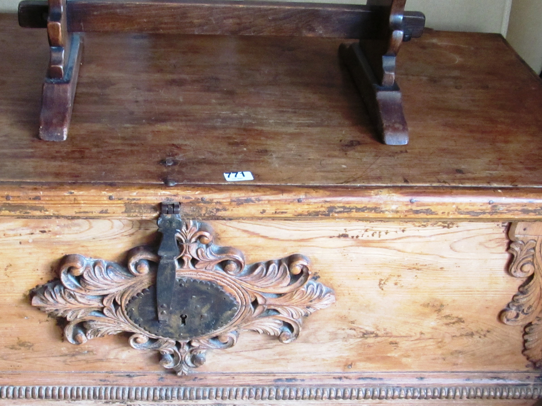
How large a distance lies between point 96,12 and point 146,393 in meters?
0.60

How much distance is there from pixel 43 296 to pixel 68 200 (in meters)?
0.18

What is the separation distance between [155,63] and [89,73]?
0.39 feet

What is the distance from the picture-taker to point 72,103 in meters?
1.10

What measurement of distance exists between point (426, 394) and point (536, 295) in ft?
0.78

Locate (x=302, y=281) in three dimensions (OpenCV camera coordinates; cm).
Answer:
(4, 11, 105)

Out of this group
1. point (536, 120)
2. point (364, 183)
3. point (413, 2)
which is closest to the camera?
point (364, 183)

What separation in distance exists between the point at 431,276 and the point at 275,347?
0.26 m

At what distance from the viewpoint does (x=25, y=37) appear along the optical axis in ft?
4.24

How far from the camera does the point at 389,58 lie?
1.14 metres

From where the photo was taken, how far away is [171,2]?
3.70 feet

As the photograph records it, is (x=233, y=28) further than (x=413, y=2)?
No

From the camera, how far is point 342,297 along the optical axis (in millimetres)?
1100

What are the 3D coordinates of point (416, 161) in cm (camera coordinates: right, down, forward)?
(20, -6, 106)

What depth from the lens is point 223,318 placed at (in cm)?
107

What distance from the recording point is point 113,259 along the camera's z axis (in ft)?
3.33

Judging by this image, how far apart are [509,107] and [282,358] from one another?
54cm

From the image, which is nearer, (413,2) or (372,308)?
(372,308)

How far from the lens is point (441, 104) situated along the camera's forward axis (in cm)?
122

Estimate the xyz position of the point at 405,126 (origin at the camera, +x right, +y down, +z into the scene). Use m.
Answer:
(0.19, -0.11, 1.10)

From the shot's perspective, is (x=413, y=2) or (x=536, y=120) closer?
(x=536, y=120)

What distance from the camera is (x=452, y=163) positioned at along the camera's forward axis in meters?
1.06

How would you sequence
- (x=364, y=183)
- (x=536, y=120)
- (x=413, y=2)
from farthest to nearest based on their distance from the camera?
(x=413, y=2)
(x=536, y=120)
(x=364, y=183)
